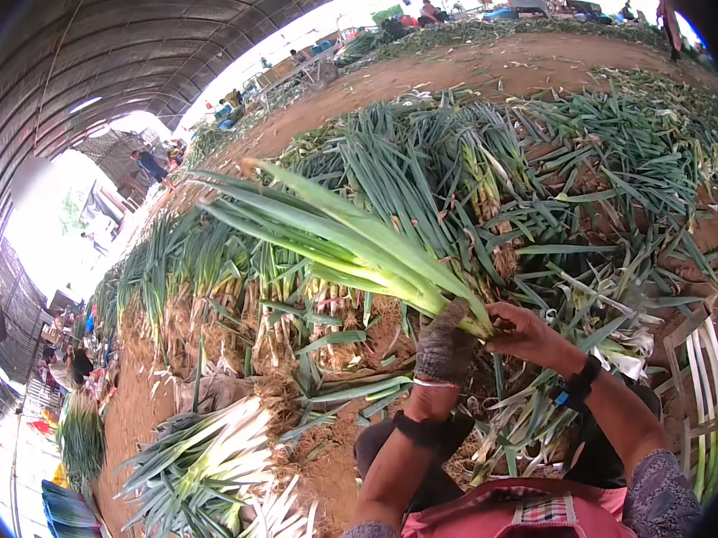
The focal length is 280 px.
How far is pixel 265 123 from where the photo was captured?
13.104 ft

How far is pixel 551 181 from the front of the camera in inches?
36.02

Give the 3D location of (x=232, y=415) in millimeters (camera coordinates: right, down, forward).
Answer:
(-458, 529, 820)

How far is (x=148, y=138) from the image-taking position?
8083mm

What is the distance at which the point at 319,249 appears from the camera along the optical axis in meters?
0.40

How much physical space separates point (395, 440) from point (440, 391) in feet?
0.28

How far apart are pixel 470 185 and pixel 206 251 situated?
4.549 ft

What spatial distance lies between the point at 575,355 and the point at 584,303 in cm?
48.6

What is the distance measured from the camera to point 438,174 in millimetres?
1142

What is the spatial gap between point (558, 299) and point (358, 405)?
0.71 metres

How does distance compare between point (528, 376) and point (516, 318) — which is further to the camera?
point (528, 376)

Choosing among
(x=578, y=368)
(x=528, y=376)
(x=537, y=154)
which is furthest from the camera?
(x=537, y=154)

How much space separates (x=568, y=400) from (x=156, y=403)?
84.65 inches

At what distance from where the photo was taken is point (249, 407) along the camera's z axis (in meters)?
0.86

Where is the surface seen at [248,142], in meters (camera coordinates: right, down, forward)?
(-1.699, -1.989, 3.720)

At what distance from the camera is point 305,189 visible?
350 millimetres

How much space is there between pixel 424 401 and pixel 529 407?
0.46 metres

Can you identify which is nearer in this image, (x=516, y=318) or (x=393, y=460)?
(x=393, y=460)

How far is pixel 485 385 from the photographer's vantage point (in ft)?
2.19

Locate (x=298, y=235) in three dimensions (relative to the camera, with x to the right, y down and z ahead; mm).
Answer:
(-92, -51, 412)

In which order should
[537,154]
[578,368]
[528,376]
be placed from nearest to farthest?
[578,368] → [528,376] → [537,154]

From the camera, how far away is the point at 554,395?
293mm

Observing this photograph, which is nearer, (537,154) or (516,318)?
(516,318)
